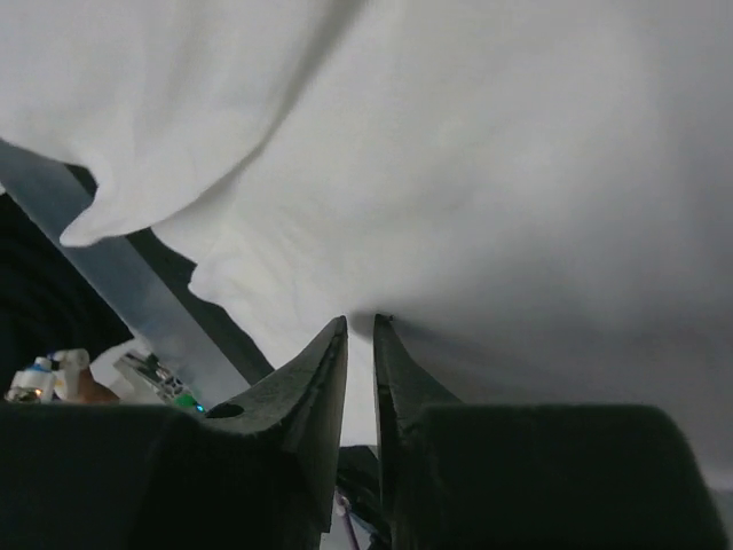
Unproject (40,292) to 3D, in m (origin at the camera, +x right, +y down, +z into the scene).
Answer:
(-0.570, 0.034, 0.759)

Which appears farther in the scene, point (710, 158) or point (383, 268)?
point (383, 268)

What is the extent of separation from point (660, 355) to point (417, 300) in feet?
0.209

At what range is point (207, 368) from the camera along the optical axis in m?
0.402

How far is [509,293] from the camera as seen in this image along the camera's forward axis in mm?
110

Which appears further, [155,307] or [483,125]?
[155,307]

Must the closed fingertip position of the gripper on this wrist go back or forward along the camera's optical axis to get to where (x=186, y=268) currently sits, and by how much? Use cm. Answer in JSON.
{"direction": "forward", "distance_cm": 10.7}

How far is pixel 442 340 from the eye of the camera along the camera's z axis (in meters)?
0.139

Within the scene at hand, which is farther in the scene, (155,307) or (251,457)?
(155,307)

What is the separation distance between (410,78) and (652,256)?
0.193 feet

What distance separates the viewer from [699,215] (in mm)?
71

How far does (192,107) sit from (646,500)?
168 mm

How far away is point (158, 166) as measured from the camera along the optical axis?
0.196 metres

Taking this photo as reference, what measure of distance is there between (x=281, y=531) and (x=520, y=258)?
0.072m

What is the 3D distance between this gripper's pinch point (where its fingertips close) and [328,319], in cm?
3.5

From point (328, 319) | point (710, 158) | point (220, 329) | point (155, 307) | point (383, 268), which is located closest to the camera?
point (710, 158)

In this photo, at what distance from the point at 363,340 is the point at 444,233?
71 mm

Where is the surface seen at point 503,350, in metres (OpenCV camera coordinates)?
(0.035, 0.021, 0.123)

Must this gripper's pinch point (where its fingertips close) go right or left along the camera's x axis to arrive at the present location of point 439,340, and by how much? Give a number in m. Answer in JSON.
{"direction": "right", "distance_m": 0.025}

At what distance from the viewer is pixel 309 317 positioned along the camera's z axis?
0.191 m

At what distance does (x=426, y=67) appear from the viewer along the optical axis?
0.090 meters

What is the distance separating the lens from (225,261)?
0.212 meters

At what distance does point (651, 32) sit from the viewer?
62 millimetres

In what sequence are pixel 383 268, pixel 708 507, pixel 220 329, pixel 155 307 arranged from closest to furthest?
pixel 708 507, pixel 383 268, pixel 220 329, pixel 155 307

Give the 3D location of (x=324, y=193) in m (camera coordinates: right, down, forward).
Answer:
(-0.015, -0.024, 0.136)

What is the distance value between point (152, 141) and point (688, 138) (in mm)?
190

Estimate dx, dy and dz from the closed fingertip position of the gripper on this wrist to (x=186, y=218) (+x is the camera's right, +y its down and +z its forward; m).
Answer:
(-0.086, -0.045, 0.066)
